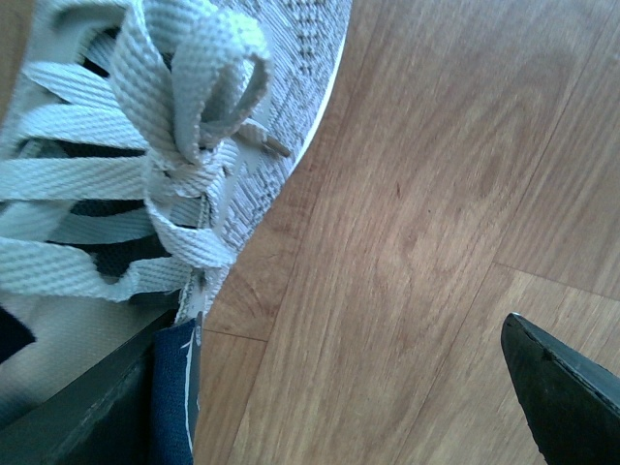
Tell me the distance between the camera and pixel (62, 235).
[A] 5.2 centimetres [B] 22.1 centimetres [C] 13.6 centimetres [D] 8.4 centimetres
D
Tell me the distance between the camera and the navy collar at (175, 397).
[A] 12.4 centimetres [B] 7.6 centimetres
B
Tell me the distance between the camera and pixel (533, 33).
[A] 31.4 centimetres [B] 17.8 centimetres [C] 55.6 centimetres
B
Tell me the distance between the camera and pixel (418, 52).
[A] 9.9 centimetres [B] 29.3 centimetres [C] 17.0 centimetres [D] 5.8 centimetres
C
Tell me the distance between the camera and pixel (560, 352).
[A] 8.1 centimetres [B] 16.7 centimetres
A
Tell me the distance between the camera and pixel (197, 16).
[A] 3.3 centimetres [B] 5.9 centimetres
B
